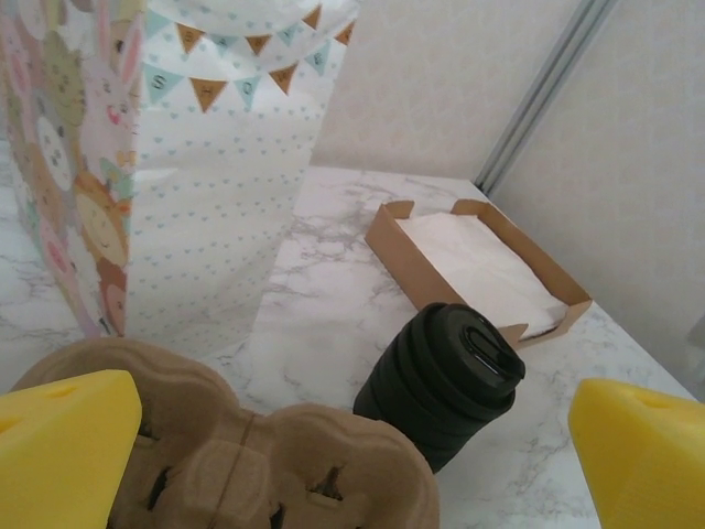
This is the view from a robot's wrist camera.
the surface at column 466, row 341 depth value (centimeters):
28.8
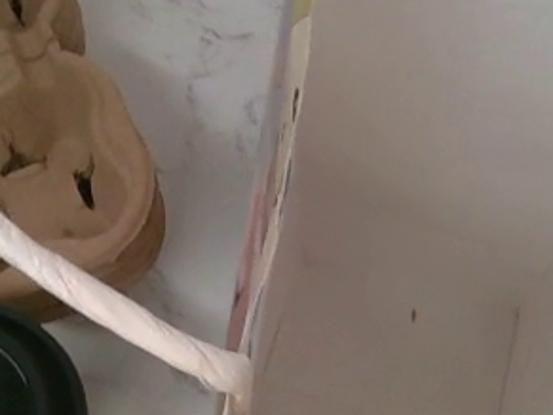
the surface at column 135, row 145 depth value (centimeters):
30.4
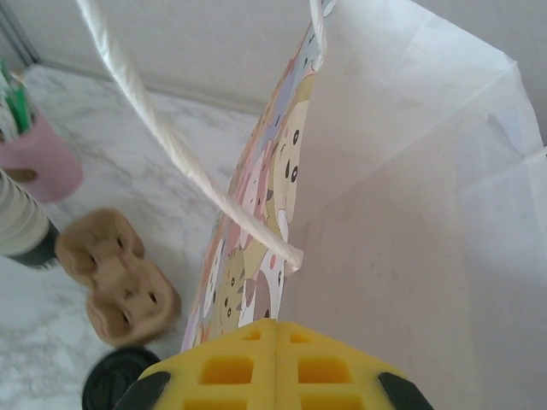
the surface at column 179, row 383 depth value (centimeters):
6.0
